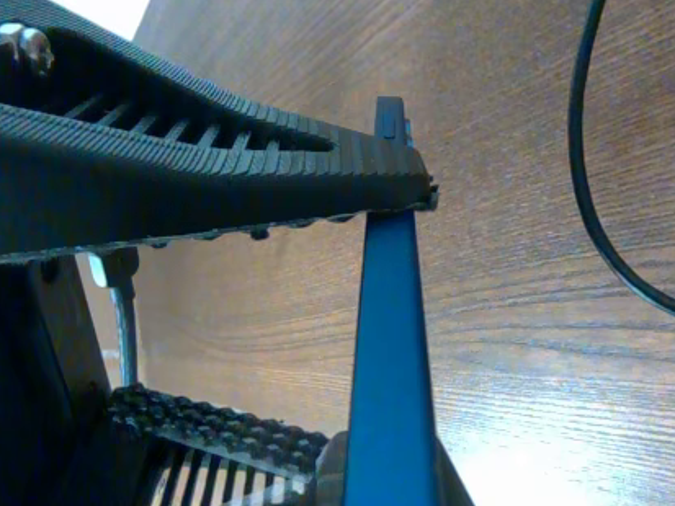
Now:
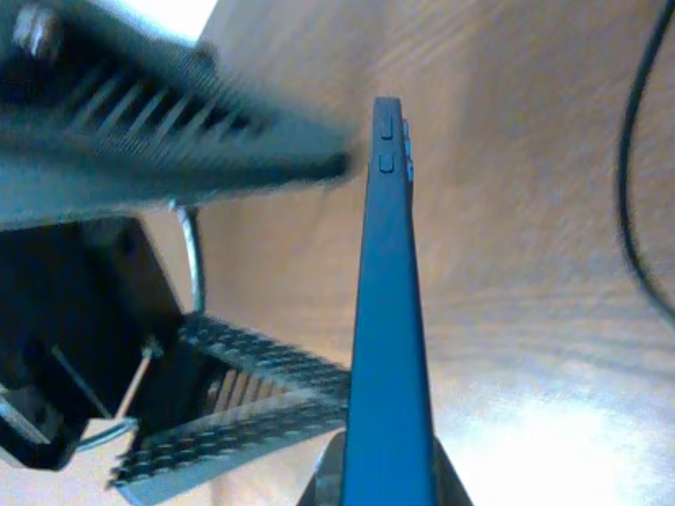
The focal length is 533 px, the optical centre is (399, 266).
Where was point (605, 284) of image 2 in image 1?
[565, 265]
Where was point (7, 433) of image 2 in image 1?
moved
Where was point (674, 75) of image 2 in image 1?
[618, 39]
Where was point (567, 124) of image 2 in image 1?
[513, 102]
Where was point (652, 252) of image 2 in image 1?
[612, 225]
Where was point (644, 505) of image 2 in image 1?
[624, 496]
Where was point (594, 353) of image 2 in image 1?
[558, 339]
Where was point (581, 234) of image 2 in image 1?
[535, 215]
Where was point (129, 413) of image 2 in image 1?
moved
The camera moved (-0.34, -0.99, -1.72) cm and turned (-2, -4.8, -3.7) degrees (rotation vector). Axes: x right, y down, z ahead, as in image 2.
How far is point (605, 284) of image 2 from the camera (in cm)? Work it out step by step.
In image 1: (565, 265)
Lens distortion: small
With the camera's turn undone = (565, 265) rotated by (2, 4.8, 3.7) degrees = (616, 259)
Shift in y = 259 − 284 = -25 px
Pixels from centre = 259 − 266 = -7 px
Depth = (focal length × move down − pixels from centre × move ahead) ÷ shift = (533 × (-0.99) − (-7) × (-1.72)) ÷ (-25) = (-527.67 − 12.04) ÷ (-25) = -539.71 ÷ (-25) = 21.6 cm
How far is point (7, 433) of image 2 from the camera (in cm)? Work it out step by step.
In image 1: it moved, so can't triangulate
Depth by eye ≈ 14.5 cm
